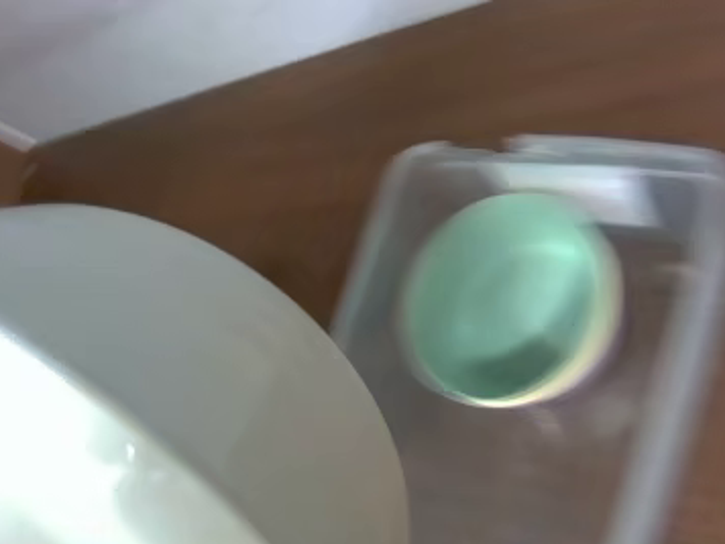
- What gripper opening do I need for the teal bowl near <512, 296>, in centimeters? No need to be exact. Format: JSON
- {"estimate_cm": 12}
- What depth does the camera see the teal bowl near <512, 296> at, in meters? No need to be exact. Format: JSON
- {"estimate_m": 0.38}
